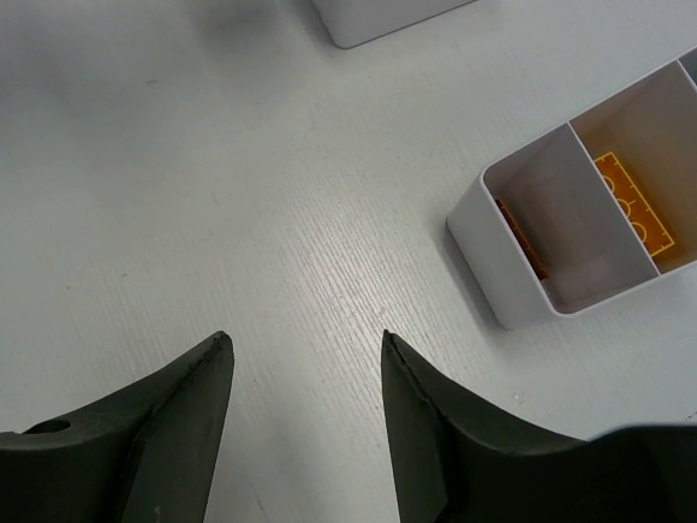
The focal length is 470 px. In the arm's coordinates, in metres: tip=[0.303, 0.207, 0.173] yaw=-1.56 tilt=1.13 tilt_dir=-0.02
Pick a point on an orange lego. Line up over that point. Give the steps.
Orange lego: at (638, 212)
Spot straight below the gripper: (300, 377)
Error right in the picture ≈ 0.191 m
Error up in the picture ≈ 0.091 m
Picture right, in the arm's axes = (cos(yaw), sin(yaw)) = (cos(-1.56), sin(-1.56)) = (0.011, -1.000)
Picture up, in the arm's axes = (-sin(yaw), cos(yaw)) = (1.000, 0.011)
Move = error right × picture right + error up × picture up = 0.191 × (0.011, -1.000) + 0.091 × (1.000, 0.011) = (0.093, -0.190) m
New position = tip + move = (0.303, 0.207) + (0.093, -0.190) = (0.396, 0.017) m
Length of the move = √(0.093² + (-0.190)²) = 0.212 m
Lined up to begin with (within 0.02 m)? 0.212 ≥ 0.02, so no
